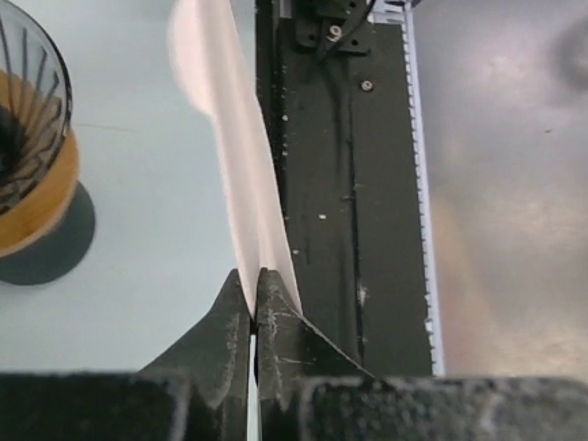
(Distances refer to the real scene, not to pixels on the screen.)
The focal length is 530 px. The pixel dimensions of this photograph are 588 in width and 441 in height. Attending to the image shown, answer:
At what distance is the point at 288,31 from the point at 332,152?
119 mm

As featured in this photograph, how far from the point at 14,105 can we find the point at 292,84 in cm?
26.6

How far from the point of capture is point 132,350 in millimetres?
377

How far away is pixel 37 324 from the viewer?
364mm

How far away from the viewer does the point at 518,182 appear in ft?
1.63

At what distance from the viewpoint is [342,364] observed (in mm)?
85

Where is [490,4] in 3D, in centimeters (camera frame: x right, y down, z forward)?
(19.9, -21.9, 54.6)

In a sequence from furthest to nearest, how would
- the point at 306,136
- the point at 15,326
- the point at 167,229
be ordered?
the point at 306,136, the point at 167,229, the point at 15,326

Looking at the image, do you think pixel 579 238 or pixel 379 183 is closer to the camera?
pixel 379 183

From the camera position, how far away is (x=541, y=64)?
54.2 cm

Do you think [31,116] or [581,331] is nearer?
[31,116]

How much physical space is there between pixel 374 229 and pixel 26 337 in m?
0.28

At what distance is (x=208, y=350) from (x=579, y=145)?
1.750 feet

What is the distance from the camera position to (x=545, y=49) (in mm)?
549

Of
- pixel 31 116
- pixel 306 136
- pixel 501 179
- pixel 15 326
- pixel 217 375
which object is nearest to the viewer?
pixel 217 375

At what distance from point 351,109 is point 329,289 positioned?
0.526 ft

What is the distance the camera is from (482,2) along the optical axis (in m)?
0.54

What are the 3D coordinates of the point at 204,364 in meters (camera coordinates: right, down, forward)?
(-0.014, 0.023, 0.083)

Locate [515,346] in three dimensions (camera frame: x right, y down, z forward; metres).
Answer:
(0.185, 0.106, 0.454)

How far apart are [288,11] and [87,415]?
492 millimetres

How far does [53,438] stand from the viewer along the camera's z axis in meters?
0.03

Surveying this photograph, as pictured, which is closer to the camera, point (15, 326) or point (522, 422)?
point (522, 422)

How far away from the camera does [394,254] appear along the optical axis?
444 millimetres
